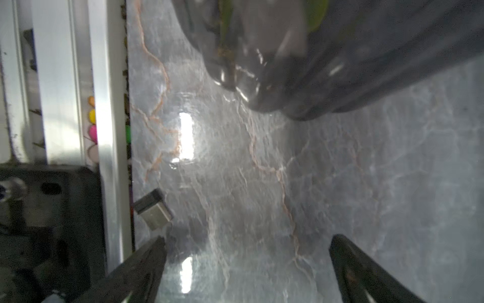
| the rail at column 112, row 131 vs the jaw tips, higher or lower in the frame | higher |
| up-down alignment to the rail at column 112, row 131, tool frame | up: 5 cm |
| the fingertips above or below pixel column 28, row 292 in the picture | above |
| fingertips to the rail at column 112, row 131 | 10 cm |
